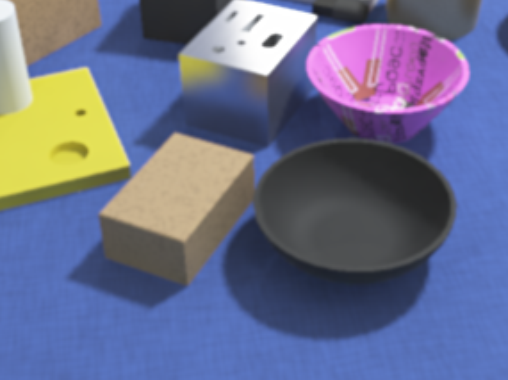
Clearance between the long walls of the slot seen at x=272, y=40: 1.1 cm
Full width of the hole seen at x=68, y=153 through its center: 2.5 cm
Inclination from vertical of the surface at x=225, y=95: 0 degrees
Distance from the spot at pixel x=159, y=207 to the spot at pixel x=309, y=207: 9.2 cm
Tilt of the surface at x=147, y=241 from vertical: 0 degrees
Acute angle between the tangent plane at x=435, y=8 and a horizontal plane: 86 degrees
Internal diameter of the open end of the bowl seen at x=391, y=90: 9.7 cm
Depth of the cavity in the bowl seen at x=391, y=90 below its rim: 4.0 cm
